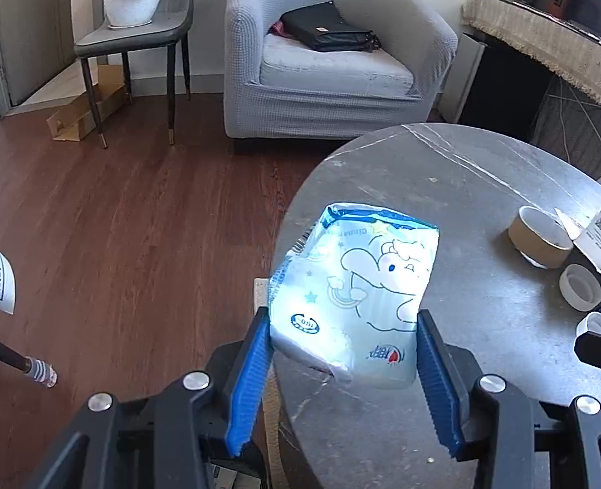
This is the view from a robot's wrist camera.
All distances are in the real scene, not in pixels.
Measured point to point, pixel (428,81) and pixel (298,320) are 106 centimeters apart.
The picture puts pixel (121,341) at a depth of 68 centimeters.
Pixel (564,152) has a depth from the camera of 123 centimeters.
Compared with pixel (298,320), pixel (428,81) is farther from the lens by 82 centimeters.
